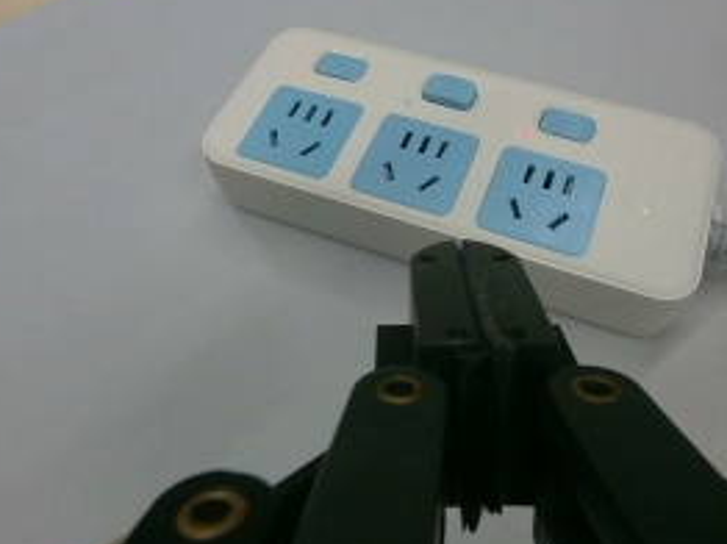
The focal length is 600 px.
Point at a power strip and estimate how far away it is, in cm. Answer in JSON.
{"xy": [395, 148], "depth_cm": 20.1}
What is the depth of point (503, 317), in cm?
8.8
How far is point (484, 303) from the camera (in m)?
0.092
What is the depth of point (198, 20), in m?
0.283
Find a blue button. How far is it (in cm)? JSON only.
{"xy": [448, 90], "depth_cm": 21.1}
